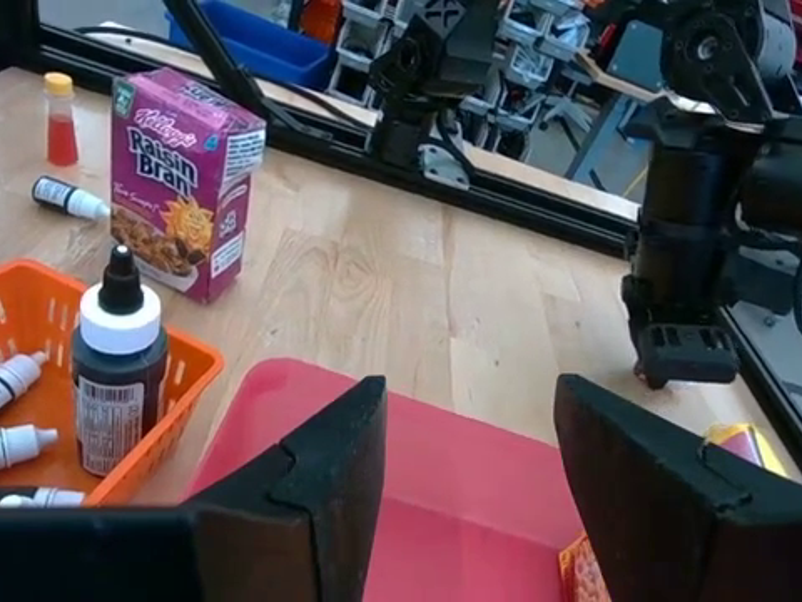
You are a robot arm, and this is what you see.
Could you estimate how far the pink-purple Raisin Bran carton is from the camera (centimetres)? ~29.3cm
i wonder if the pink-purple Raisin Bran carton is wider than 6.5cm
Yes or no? yes
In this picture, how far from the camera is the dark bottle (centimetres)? ~20.4cm
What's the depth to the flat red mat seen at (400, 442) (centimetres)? ~27.1cm
